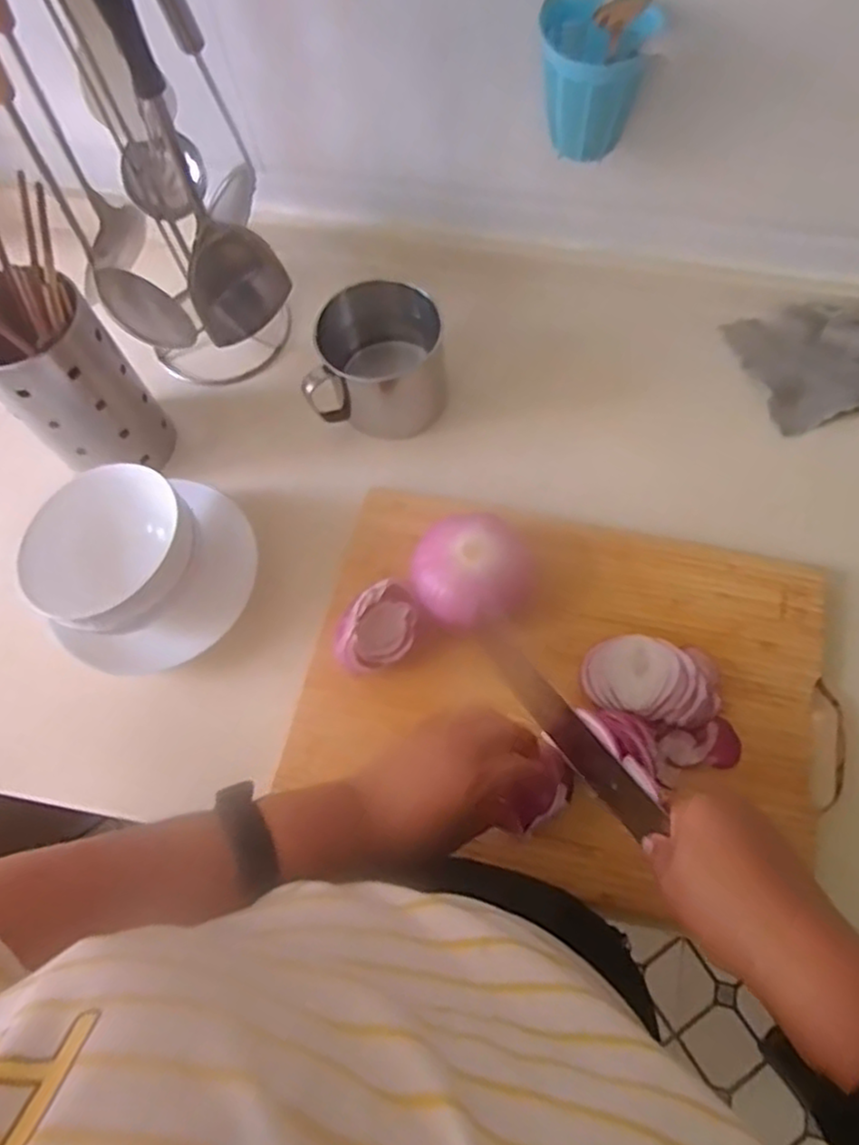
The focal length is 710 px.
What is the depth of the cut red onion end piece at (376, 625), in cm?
55.3
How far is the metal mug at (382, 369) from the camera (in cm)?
66.1
